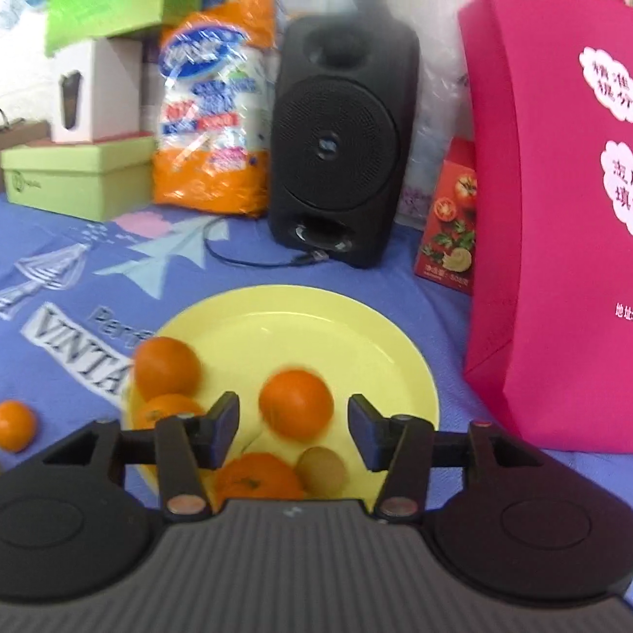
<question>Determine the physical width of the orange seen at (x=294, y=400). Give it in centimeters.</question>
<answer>Around 4.2 centimeters, I'd say.</answer>
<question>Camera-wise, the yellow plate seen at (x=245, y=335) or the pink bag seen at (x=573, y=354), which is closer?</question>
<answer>The nearer one is the pink bag.</answer>
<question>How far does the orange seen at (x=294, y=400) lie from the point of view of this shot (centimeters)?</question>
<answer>I'd estimate 18.7 centimeters.</answer>
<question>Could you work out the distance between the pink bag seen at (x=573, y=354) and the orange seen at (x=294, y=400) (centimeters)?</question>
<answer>approx 16.8 centimeters</answer>
